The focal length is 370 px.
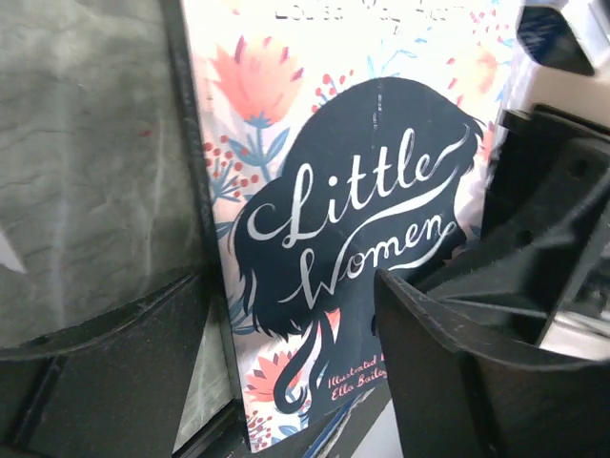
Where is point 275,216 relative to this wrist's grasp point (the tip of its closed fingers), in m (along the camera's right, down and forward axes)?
(-0.004, -0.023, -0.017)

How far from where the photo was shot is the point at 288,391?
6.62 inches

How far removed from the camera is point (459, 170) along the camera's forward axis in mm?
175

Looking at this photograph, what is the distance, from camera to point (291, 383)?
0.167 meters

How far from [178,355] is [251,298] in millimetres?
33

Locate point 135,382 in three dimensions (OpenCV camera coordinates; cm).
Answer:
(-4.0, 3.6, 8.7)

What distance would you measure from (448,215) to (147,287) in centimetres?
13.9

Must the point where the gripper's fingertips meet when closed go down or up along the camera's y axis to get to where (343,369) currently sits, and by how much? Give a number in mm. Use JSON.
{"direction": "down", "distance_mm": 50}

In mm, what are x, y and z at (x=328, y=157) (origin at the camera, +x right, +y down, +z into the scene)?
(9, -26, 134)

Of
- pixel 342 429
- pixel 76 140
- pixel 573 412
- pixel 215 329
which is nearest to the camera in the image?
pixel 573 412

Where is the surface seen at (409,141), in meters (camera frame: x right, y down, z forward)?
(0.042, -0.036, 0.149)

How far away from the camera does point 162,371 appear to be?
4.07 inches

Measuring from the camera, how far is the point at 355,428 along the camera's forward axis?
28.5 cm

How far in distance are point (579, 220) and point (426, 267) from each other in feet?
0.219

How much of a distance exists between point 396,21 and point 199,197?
3.75 inches

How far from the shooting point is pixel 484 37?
0.152 metres

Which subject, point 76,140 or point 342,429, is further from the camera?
point 342,429

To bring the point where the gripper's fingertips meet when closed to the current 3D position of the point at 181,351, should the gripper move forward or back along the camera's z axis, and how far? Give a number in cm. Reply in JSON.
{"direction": "back", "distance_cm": 3.0}

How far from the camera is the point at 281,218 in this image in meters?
0.134

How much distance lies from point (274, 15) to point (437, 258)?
0.135 metres

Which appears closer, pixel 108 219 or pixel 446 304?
pixel 108 219

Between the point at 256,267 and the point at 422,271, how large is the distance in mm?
93

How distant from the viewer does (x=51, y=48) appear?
9.8cm

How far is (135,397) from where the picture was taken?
0.087m

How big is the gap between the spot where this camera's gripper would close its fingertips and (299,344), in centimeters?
3.3

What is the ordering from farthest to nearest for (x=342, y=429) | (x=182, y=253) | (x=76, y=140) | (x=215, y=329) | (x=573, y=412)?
1. (x=342, y=429)
2. (x=215, y=329)
3. (x=182, y=253)
4. (x=76, y=140)
5. (x=573, y=412)

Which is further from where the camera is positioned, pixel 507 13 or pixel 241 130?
pixel 507 13
